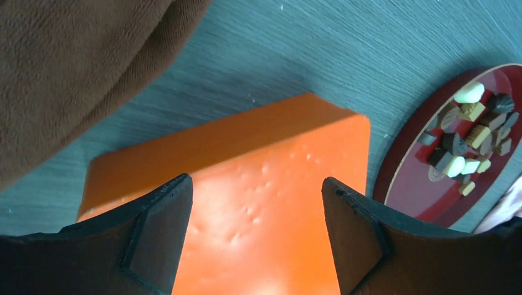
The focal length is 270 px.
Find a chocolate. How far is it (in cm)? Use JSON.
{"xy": [501, 104], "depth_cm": 35.9}
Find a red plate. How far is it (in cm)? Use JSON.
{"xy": [421, 193], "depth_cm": 41.7}
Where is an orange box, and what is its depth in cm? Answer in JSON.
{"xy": [258, 157], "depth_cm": 16.2}
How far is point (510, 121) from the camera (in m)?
0.40
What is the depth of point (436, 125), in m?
0.33
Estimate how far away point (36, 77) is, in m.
0.10
